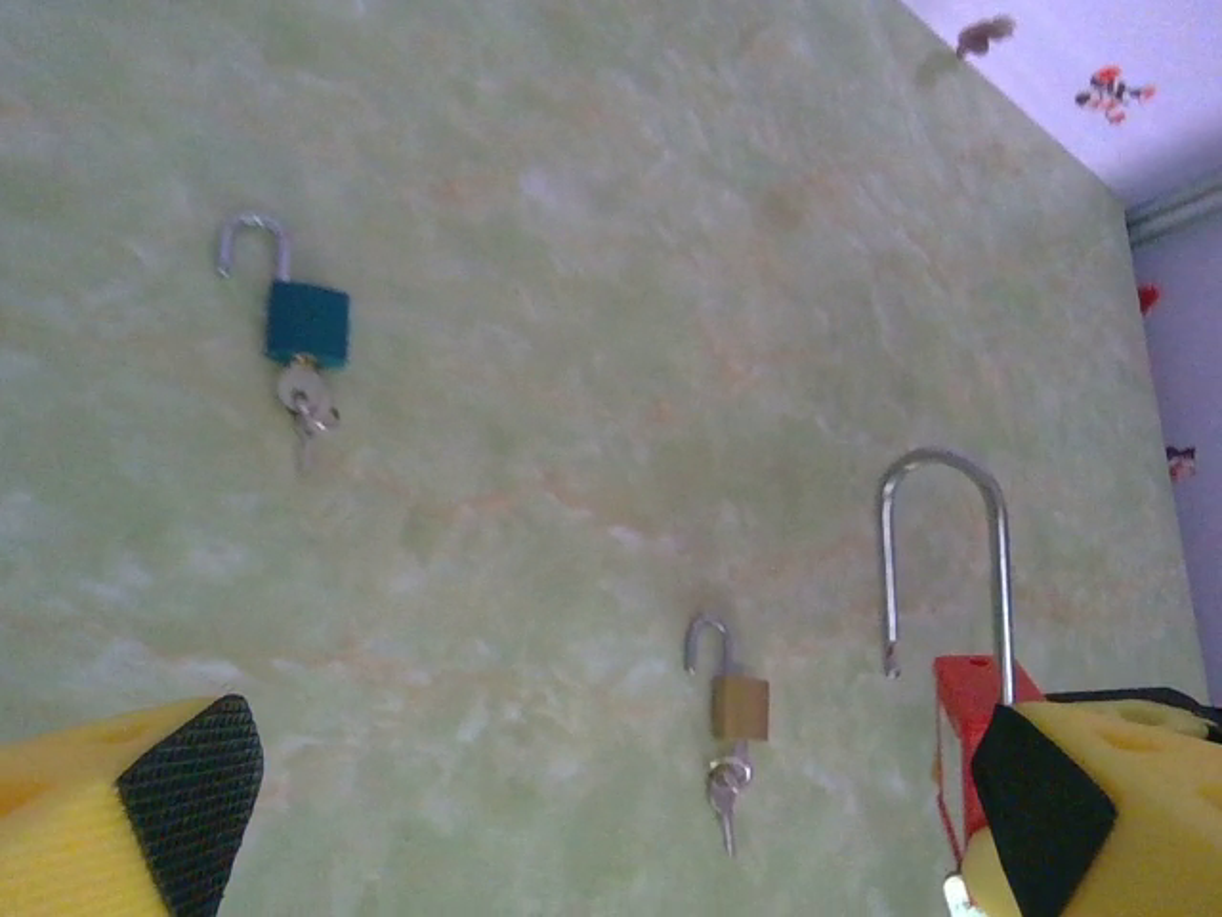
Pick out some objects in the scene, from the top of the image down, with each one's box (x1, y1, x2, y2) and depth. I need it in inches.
1. teal padlock: [216, 212, 349, 470], 9.4 in
2. brass padlock: [685, 615, 769, 743], 11.9 in

